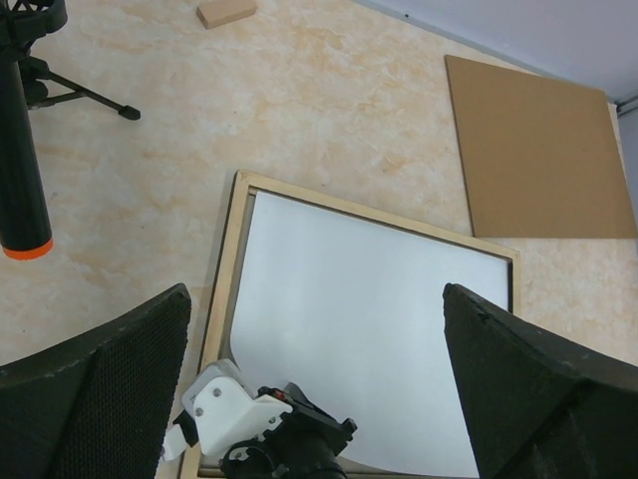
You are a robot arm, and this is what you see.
Estimate the distance from the camera to the spot at (276, 211).
0.521 m.
Estimate the distance from the camera to the spot at (253, 143).
0.529 m.
Estimate the distance from the camera to the spot at (328, 258).
0.537 m.
Estimate the distance from the camera to the spot at (258, 432).
0.327 m.
Estimate the distance from the camera to the spot at (2, 292).
0.394 m.
